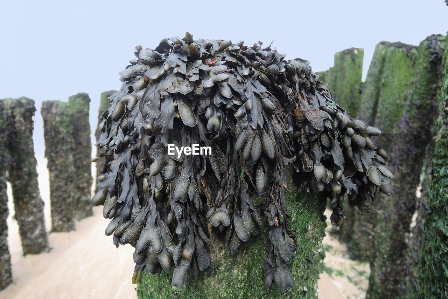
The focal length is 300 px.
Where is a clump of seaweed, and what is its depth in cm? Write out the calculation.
Location: (240, 160)
Edges: (101, 167), (379, 133)
Size in pixels = sqrt((379 - 101)^2 + (167 - 133)^2) = 280 px
True size ≈ 44.6 cm
Depth = focal length * true size / size in pixels = 300 * 44.6 / 280 = 47.8 cm
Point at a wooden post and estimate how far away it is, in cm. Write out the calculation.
Location: (350, 101)
Edges: (345, 49), (359, 259)
Size in pixels = sqrt((359 - 345)^2 + (259 - 49)^2) = 210 px
True size ≈ 115.8 cm
Depth = focal length * true size / size in pixels = 300 * 115.8 / 210 = 165.4 cm
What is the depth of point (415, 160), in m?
1.058
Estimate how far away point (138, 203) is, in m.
0.500
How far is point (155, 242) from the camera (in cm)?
46.3
